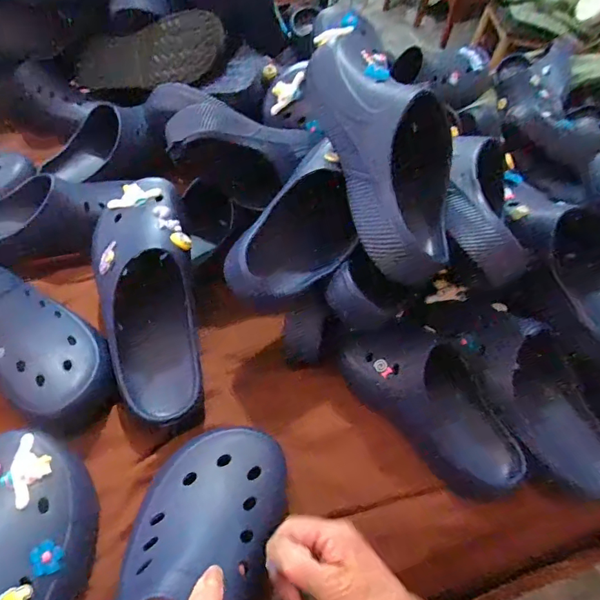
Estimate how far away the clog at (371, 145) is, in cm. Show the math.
Edge pixels: (338, 39), (432, 278)
Actual size ~ 25.3 cm
Size in pixels = sqrt((432 - 338)**2 + (278 - 39)**2) = 257 px
Focal length ~ 460 px
Depth = focal length * actual size / size in pixels = 460 * 25.3 / 257 = 45.3 cm
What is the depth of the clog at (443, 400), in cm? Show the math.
Edge pixels: (351, 333), (513, 491)
Actual size ~ 24.3 cm
Size in pixels = sqrt((513 - 351)**2 + (491 - 333)**2) = 226 px
Depth = focal length * actual size / size in pixels = 460 * 24.3 / 226 = 49.5 cm
